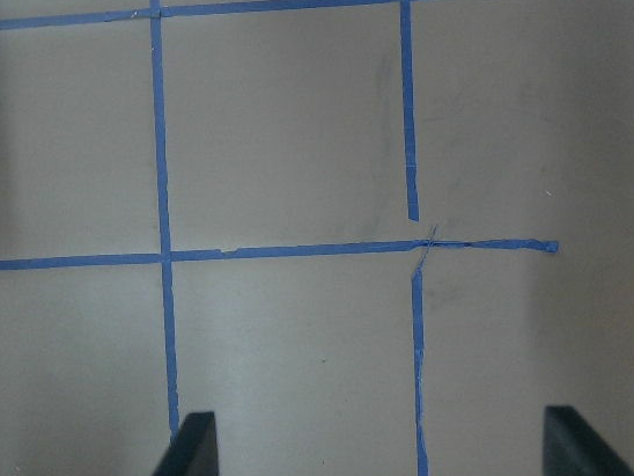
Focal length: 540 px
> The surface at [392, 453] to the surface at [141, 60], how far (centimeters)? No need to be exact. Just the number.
46
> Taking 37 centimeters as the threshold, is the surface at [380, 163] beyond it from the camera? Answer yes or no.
yes
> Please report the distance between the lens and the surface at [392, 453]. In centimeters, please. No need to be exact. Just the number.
52
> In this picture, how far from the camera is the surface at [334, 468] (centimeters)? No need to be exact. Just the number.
53
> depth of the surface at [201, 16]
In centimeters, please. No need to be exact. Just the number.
52
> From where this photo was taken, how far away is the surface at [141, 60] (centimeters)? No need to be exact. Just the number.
53
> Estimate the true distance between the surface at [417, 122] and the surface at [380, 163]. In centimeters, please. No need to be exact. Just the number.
5
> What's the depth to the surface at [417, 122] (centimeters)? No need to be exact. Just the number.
51
